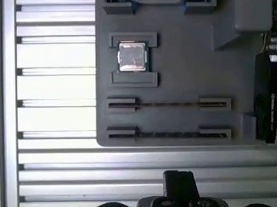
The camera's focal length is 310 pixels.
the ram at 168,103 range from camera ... 36.9 cm
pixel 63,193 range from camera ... 39.3 cm
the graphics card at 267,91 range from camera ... 29.9 cm
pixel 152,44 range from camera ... 35.9 cm
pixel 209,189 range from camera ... 38.1 cm
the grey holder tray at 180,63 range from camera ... 36.7 cm
